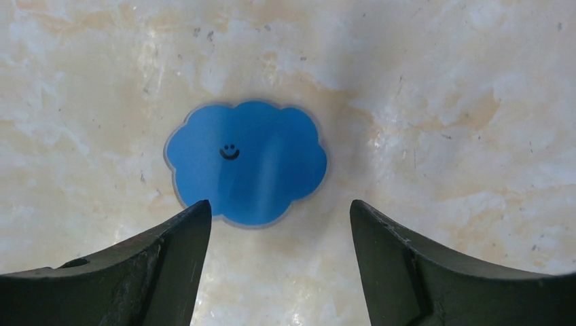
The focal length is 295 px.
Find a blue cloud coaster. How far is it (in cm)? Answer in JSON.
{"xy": [248, 163], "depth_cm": 16.0}
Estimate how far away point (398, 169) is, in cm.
15.7
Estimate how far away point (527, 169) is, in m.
0.152
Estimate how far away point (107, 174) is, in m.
0.170
